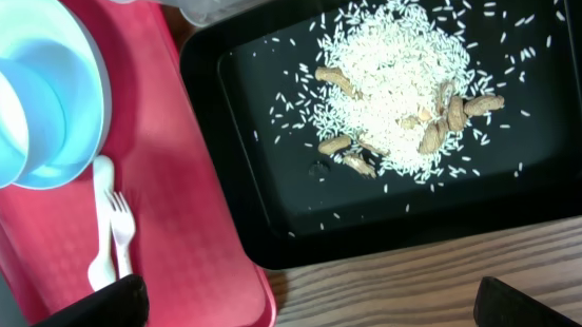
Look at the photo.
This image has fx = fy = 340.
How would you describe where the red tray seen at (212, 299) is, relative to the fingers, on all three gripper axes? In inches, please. 3.8 in to the left, 7.2 in down and 6.9 in forward
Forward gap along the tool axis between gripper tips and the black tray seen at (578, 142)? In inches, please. 5.9 in
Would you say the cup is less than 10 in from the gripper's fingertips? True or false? false
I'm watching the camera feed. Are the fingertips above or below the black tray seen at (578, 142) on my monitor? below
